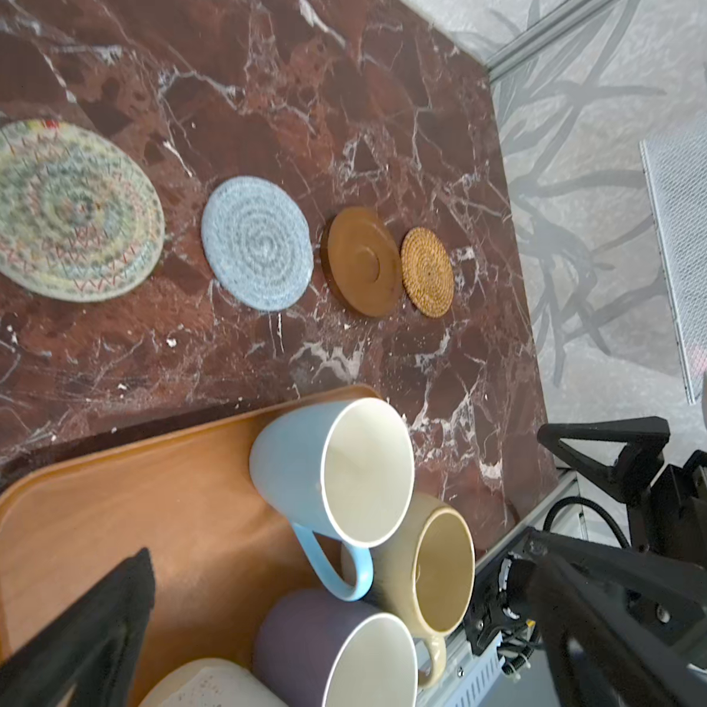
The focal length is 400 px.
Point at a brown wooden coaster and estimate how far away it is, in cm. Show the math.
Location: (428, 271)
Endpoints: (420, 228), (435, 318)
Apparent span = sqrt((435 - 420)**2 + (318 - 228)**2) = 91 px
Physical span ~ 10.7 cm
Depth = focal length * physical span / apparent span = 400 * 10.7 / 91 = 47.0 cm
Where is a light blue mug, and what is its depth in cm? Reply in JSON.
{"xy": [310, 458], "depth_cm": 23.0}
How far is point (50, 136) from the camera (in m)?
0.24
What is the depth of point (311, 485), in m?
0.23
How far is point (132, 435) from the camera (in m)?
0.26
